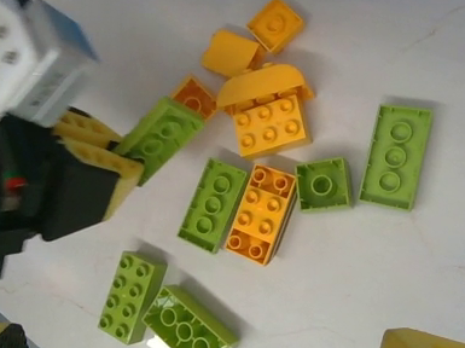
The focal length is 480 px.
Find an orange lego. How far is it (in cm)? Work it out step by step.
Pixel: (262, 216)
Edges: (247, 257), (278, 171)
Size in pixels = sqrt((278 - 247)^2 + (257 - 171)^2) = 91 px
Physical size: about 6.2 cm
Distance from the camera = focal length * physical size / size in pixels = 480 * 6.2 / 91 = 32.7 cm
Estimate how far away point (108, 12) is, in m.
0.437
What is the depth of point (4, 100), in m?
0.205
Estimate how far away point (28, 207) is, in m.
0.227
